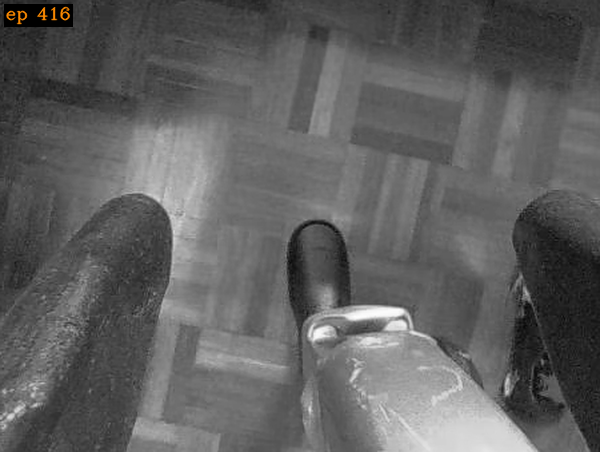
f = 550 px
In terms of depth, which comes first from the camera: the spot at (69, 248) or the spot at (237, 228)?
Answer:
the spot at (69, 248)
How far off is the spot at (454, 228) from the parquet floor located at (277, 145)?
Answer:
around 23.4 cm
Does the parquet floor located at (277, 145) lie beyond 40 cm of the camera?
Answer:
yes
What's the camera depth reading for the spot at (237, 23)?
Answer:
around 61.6 cm
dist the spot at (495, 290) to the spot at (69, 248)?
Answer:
around 65.2 cm
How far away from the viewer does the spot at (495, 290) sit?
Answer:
around 66.6 cm
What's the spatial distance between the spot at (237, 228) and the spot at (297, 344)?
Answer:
around 15.7 cm
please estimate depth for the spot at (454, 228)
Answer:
around 65.7 cm
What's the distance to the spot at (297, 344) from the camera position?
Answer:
around 65.8 cm
